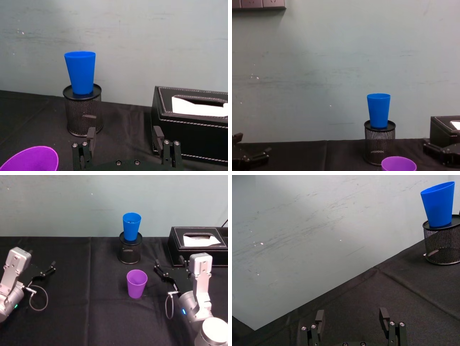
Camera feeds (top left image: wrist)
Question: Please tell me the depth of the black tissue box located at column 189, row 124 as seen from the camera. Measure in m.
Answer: 0.232 m.

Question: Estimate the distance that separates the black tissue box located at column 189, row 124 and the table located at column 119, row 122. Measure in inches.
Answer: 6.8 in.

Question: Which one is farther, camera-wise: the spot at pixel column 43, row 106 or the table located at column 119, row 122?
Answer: The spot at pixel column 43, row 106.

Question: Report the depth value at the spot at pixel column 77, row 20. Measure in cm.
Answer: 66.1 cm.

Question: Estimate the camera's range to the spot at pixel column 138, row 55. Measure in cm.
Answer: 68.4 cm.

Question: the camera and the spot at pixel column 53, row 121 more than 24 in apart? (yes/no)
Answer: No.

